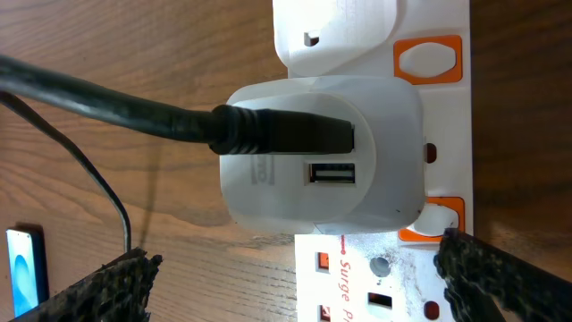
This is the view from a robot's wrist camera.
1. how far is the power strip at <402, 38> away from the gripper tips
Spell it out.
Nine centimetres
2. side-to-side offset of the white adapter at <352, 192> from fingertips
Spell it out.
Two centimetres right
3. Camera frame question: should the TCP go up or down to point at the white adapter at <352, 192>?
Up
